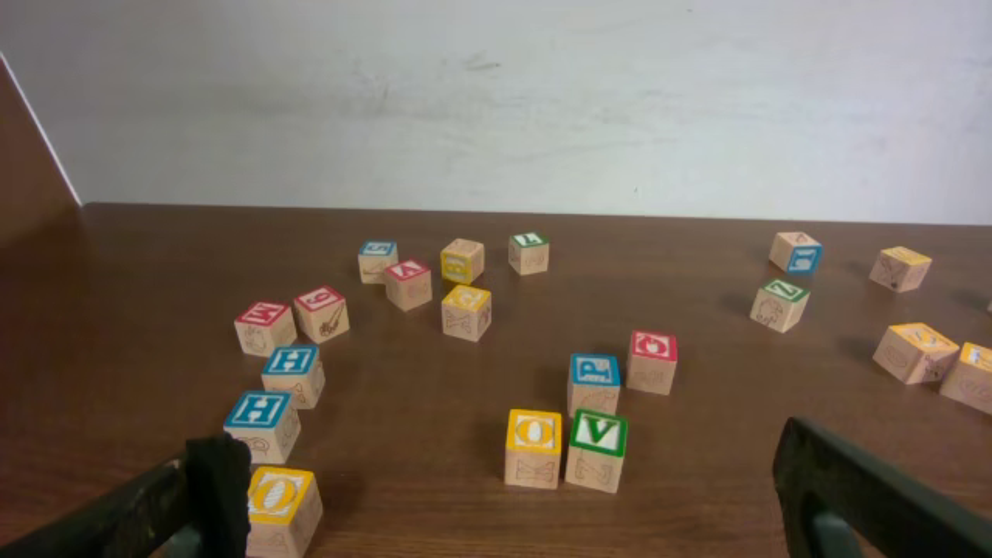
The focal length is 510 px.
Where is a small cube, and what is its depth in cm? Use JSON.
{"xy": [264, 419], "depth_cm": 28.5}
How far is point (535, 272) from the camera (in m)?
0.50
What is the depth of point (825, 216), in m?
0.61
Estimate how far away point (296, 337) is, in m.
0.40
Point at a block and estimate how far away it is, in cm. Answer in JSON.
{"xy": [535, 425], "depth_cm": 28.4}
